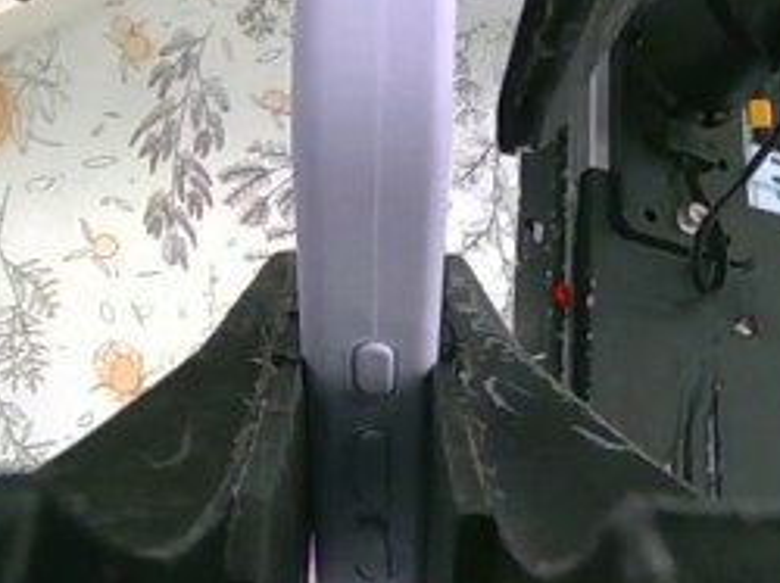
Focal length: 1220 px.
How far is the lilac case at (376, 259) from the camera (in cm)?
9.4
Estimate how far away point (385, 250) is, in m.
0.095
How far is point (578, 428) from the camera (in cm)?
9.2
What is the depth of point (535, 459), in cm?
8.5
